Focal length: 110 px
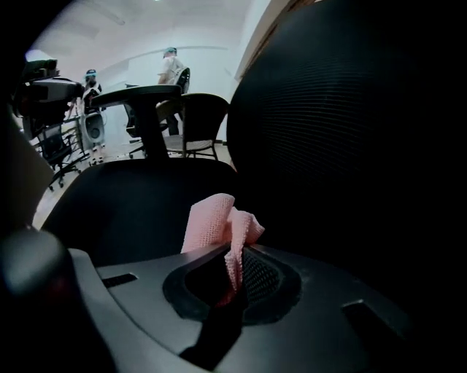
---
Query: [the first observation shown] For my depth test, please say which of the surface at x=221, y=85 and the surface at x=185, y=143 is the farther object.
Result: surface at x=221, y=85
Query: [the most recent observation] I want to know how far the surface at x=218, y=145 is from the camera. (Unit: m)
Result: 2.40
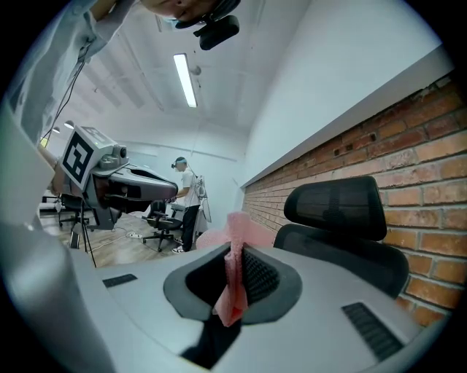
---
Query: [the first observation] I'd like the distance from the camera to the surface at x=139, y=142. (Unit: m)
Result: 2.08
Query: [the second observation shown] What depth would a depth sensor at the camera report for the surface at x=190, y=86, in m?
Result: 1.55
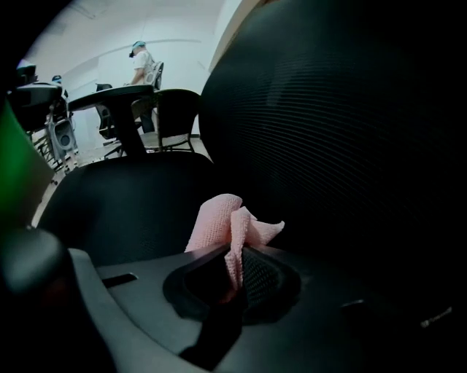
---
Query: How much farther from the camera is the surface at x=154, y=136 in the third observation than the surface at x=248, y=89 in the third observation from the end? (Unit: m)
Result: 0.54
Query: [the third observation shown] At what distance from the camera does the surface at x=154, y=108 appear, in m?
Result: 0.39
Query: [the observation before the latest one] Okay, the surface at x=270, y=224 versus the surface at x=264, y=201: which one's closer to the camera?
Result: surface at x=270, y=224
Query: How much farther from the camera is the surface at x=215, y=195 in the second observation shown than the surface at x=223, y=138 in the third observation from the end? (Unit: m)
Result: 0.39
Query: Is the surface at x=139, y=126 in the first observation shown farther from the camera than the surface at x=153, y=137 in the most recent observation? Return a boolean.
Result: false
